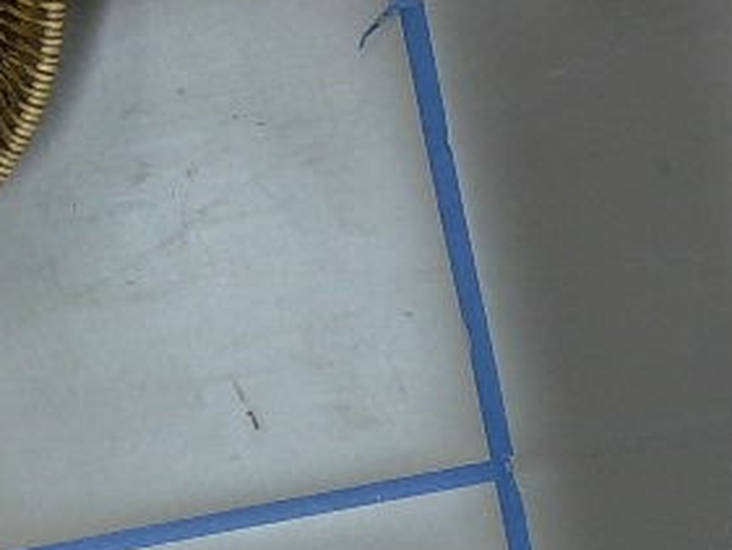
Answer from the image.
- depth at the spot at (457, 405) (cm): 52.2
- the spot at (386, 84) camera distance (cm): 48.1
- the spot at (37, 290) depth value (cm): 51.4
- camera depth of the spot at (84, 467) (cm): 53.9
